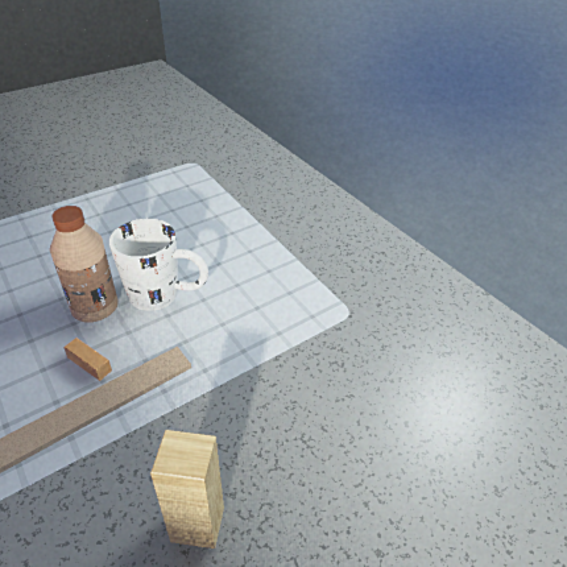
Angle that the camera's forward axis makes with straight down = 46°
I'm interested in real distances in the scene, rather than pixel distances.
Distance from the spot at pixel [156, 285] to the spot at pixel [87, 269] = 3.0in
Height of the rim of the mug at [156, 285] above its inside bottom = 3.2in
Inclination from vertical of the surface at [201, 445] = 90°
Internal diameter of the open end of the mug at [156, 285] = 2.5in
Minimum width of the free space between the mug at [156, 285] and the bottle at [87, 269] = 0.2in
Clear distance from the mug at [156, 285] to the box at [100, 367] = 3.0in
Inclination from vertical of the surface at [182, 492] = 0°
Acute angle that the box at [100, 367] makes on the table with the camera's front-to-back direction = 56°
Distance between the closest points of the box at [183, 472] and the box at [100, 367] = 6.3in
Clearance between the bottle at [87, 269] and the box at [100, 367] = 1.5in
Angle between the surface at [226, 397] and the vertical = 90°
